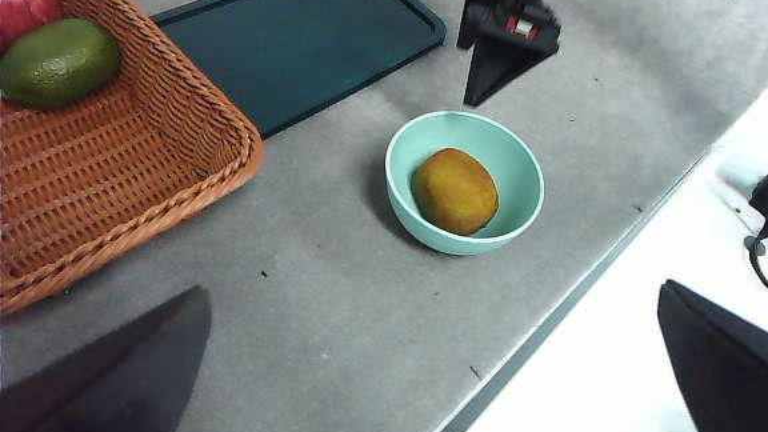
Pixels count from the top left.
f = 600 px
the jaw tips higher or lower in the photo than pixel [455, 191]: Lower.
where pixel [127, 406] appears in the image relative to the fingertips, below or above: Below.
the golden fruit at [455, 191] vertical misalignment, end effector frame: Down: 11 cm.
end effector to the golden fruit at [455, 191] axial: 31 cm.
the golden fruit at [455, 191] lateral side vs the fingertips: Right.
